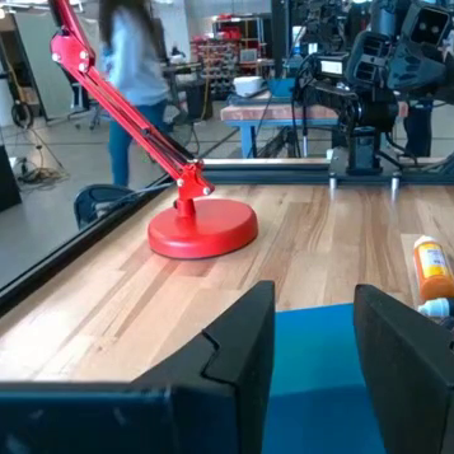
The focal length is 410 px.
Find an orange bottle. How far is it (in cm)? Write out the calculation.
Position in the image: (436, 279)
Edge pixels: (417, 269), (448, 264)
Size in pixels = √((448 - 417)² + (269 - 264)²) = 31 px
True size ≈ 2.9 cm
Depth = focal length × true size / size in pixels = 410 × 2.9 / 31 = 38.4 cm
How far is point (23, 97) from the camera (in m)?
4.406
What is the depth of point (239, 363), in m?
0.064
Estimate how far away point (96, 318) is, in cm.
40.4
